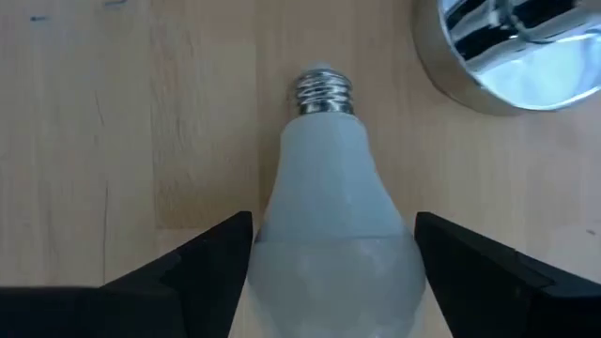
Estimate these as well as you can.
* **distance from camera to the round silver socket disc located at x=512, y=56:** 12.2 centimeters
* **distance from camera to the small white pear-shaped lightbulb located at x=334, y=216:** 8.8 centimeters
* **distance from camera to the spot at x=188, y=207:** 12.7 centimeters
